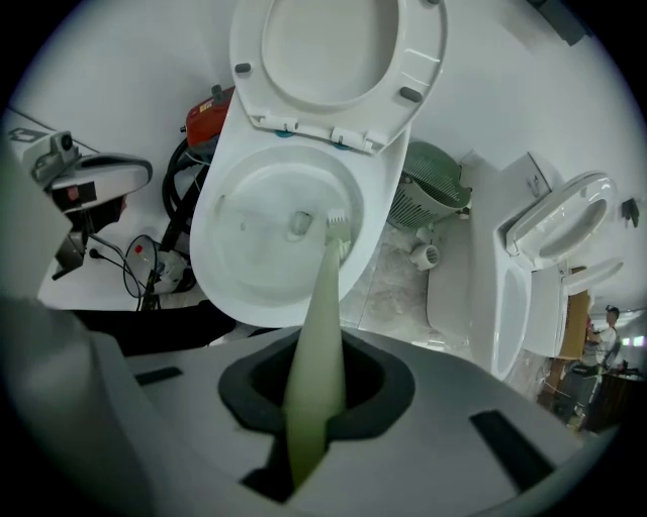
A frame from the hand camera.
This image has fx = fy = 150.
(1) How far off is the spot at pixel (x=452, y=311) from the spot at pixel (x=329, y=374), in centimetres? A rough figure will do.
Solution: 74
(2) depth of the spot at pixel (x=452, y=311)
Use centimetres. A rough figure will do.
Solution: 52
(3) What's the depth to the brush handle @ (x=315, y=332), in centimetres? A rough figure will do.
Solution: 8
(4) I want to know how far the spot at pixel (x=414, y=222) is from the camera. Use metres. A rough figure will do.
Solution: 0.62
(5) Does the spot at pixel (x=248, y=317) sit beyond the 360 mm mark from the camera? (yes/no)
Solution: No
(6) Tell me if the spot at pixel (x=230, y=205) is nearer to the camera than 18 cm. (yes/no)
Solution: No
